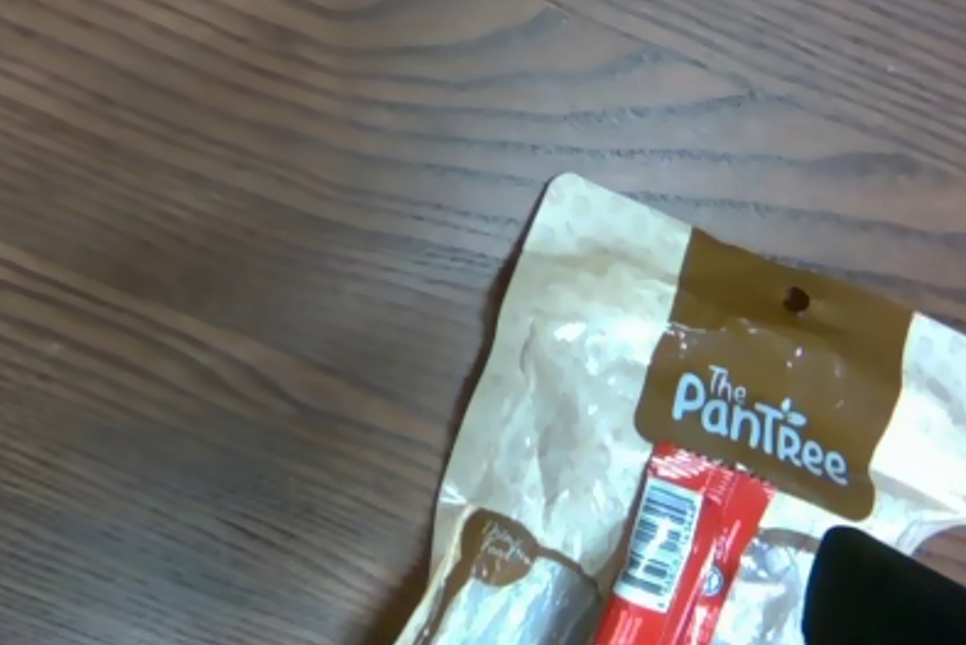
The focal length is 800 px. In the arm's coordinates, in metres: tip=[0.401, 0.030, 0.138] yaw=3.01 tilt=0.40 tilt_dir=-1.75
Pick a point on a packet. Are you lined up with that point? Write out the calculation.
Packet: pixel (680, 342)
Where the gripper would land: (362, 375)
Offset right in the picture ≈ 0.087 m
Offset up in the picture ≈ 0.014 m
Picture right, in the arm's axes = (cos(yaw), sin(yaw)) = (cos(3.01), sin(3.01)) = (-0.991, 0.131)
Picture up, in the arm's axes = (-sin(yaw), cos(yaw)) = (-0.131, -0.991)
Move = offset right * picture right + offset up * picture up = 0.087 * (-0.991, 0.131) + 0.014 * (-0.131, -0.991) = (-0.088, -0.002) m
Target = tip + move = (0.401, 0.030) + (-0.088, -0.002) = (0.313, 0.028) m
Length of the move = sqrt((-0.088)^2 + (-0.002)^2) = 0.088 m
Lined up (within 0.02 m)? 0.088 >= 0.02, so no
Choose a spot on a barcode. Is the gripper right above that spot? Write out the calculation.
Barcode: pixel (670, 506)
Where the gripper would land: (362, 375)
Offset right in the picture ≈ 0.080 m
Offset up in the picture ≈ -0.029 m
Picture right, in the arm's axes = (cos(yaw), sin(yaw)) = (cos(3.01), sin(3.01)) = (-0.991, 0.131)
Picture up, in the arm's axes = (-sin(yaw), cos(yaw)) = (-0.131, -0.991)
Move = offset right * picture right + offset up * picture up = 0.080 * (-0.991, 0.131) + (-0.029) * (-0.131, -0.991) = (-0.075, 0.039) m
Target = tip + move = (0.401, 0.030) + (-0.075, 0.039) = (0.326, 0.069) m
Length of the move = sqrt((-0.075)^2 + 0.039^2) = 0.085 m
Lined up (within 0.02 m)? 0.085 >= 0.02, so no
